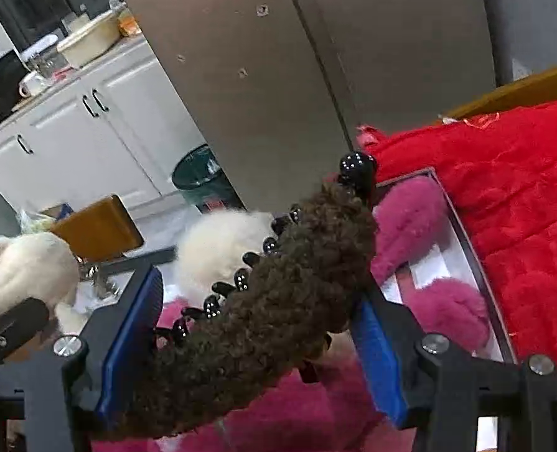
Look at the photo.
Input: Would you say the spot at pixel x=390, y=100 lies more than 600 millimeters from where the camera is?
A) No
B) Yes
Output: B
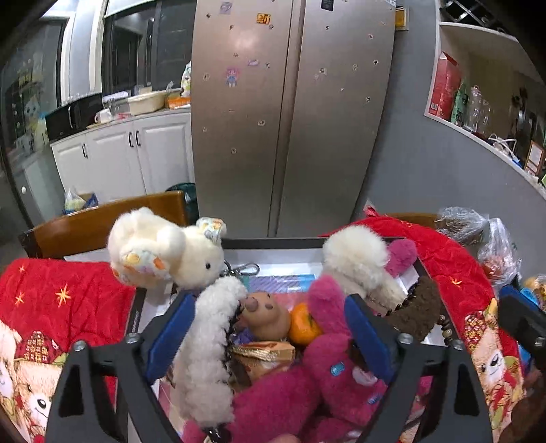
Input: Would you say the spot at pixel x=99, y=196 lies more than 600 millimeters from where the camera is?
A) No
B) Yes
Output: B
